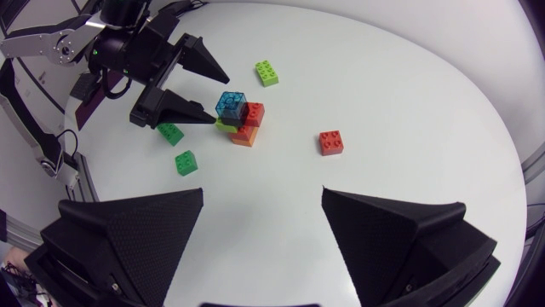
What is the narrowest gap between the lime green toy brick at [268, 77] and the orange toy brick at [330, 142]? 6 inches
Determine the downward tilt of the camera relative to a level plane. 62 deg
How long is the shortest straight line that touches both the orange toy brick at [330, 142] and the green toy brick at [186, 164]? 8 inches
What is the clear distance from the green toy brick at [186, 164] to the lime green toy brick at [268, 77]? 8 inches
